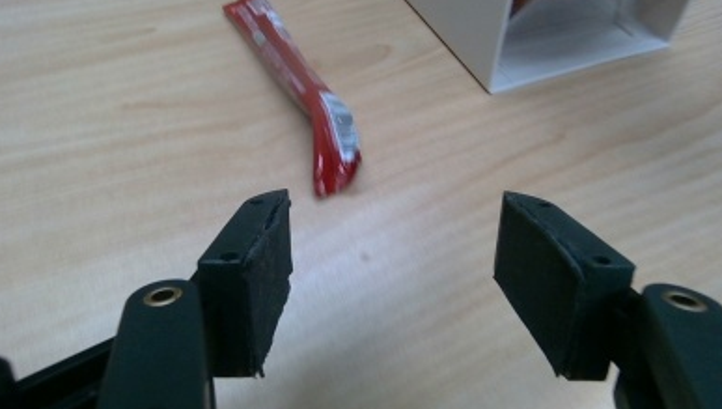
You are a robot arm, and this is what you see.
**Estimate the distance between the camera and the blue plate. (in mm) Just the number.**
not in the image

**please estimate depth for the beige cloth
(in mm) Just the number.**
not in this picture

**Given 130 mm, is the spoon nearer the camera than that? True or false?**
no spoon in view

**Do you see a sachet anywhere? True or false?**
true

